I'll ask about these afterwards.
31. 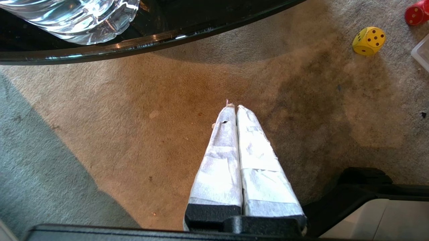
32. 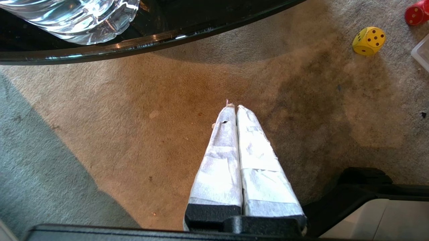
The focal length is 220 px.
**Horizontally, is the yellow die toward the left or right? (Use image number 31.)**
right

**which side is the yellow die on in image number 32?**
right

